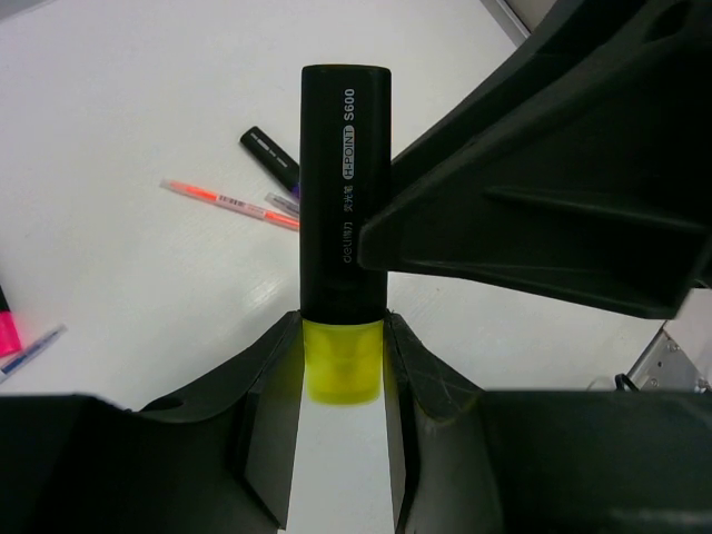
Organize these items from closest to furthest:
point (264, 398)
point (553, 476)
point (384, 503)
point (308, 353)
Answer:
point (553, 476), point (264, 398), point (308, 353), point (384, 503)

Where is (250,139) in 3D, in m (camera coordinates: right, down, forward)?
(-0.109, -0.127, 0.431)

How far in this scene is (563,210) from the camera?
0.103m

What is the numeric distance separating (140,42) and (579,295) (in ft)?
1.564

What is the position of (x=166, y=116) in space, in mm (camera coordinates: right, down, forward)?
(-189, -147, 422)

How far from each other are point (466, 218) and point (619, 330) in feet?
1.723

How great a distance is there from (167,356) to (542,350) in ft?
1.301

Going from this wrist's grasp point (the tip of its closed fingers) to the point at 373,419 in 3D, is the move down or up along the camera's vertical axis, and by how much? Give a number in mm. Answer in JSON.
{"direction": "down", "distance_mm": 131}

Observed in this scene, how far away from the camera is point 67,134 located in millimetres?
393

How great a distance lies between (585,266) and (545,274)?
0.011 metres

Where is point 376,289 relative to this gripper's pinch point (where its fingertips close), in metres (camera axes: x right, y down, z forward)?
(0.012, -0.012, -0.017)

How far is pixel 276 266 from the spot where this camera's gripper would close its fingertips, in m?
0.288

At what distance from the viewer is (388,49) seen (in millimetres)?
510

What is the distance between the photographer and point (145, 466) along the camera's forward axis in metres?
0.047

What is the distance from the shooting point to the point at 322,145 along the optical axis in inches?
4.64

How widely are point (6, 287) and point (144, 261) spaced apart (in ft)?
0.349

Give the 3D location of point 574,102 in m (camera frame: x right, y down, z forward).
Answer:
(0.045, -0.035, 0.092)

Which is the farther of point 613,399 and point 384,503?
point 384,503

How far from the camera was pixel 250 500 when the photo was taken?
7.7 cm

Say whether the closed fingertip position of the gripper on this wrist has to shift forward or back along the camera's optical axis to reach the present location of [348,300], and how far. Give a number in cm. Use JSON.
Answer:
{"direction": "back", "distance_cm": 1.9}

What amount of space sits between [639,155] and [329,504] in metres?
0.401

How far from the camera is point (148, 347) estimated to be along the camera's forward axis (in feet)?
1.251

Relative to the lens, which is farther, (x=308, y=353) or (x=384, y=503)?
(x=384, y=503)

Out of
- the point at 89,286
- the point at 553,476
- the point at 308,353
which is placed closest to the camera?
the point at 553,476

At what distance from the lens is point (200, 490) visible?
0.193ft

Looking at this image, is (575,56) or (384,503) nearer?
(575,56)

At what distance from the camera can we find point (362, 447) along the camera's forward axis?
16.51 inches
